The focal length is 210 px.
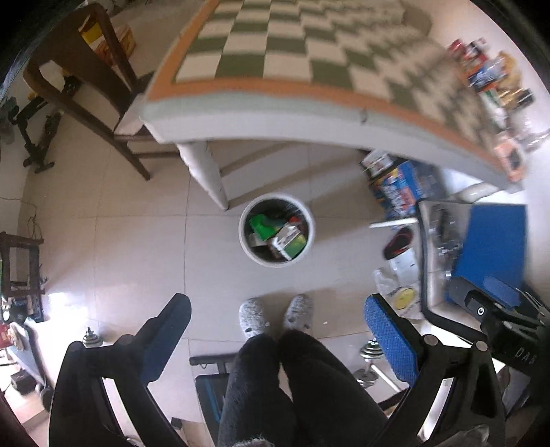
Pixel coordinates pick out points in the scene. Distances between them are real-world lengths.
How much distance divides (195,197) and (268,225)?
1.472ft

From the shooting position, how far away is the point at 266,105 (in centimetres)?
25.0

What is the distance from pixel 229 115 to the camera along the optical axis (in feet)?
0.849

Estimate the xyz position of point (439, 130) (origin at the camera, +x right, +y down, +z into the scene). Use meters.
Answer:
(0.314, -0.203, 0.280)

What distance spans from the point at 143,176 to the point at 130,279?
0.519 meters

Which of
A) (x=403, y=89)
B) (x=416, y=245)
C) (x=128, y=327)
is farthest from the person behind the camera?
(x=416, y=245)

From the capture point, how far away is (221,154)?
38.75 inches

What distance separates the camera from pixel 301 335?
73.2 centimetres

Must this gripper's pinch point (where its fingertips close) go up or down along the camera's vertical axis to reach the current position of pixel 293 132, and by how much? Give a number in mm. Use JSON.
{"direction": "up", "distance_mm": 198}

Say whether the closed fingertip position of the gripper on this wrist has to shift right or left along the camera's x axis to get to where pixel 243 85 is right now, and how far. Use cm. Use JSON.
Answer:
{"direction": "left", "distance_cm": 4.8}

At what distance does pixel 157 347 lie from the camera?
2.86 inches

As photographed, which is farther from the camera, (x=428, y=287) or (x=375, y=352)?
(x=375, y=352)

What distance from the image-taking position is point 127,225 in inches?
34.78

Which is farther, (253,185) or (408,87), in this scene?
(253,185)

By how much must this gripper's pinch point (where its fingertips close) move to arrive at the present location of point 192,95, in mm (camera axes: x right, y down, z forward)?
(-120, -231, 102)

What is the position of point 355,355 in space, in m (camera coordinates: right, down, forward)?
(0.416, 0.640, 0.934)

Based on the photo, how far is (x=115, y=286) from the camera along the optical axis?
83.6cm

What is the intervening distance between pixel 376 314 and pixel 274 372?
531 mm

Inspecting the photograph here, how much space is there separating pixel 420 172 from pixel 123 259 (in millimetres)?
1508

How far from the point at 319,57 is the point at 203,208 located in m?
0.818

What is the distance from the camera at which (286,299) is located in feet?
3.063

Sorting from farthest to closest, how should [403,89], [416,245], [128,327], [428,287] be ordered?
[416,245] > [128,327] > [428,287] > [403,89]

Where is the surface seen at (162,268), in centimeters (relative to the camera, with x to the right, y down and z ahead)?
(-54.5, 16.0, 88.4)

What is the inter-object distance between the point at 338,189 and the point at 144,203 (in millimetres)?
997

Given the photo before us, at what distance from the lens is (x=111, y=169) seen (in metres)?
0.904

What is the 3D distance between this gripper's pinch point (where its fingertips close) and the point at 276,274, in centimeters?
82.6

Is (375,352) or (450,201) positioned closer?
(450,201)
